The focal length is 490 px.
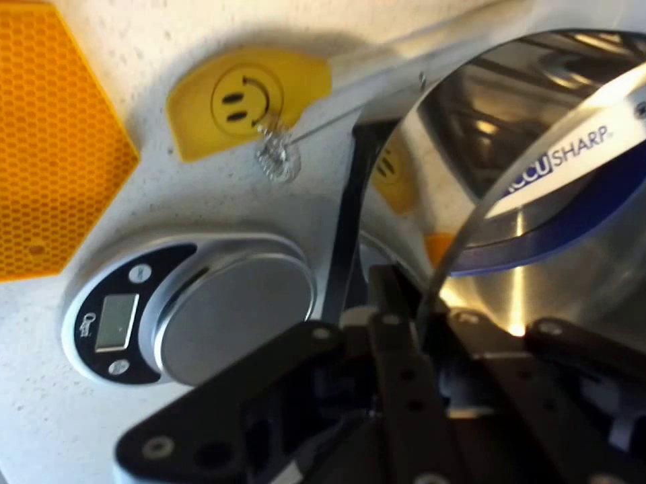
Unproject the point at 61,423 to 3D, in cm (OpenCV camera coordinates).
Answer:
(-22.2, 15.4, 40.9)

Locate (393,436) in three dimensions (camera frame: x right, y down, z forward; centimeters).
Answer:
(1.1, 3.1, 7.8)

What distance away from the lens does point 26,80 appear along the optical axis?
247 mm

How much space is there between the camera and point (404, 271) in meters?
0.155

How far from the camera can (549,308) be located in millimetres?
228

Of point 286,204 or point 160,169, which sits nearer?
point 160,169

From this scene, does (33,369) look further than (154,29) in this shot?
Yes

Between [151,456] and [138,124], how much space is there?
26.0cm

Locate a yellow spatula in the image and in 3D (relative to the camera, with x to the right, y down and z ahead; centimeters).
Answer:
(247, 97), at (-4.9, -9.4, 31.9)

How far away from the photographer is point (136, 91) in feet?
0.950

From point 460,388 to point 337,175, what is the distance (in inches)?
12.75

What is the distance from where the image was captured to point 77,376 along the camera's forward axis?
0.391 m

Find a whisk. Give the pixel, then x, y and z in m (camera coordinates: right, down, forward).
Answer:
[280, 159], at (-0.031, -0.061, 0.361)

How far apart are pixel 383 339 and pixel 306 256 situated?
34.6 cm

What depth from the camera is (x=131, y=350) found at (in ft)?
1.232

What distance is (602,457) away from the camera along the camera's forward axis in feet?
0.243

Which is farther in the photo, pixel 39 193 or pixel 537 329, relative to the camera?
pixel 39 193

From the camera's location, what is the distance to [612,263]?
22.3 cm

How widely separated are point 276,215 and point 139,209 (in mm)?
115
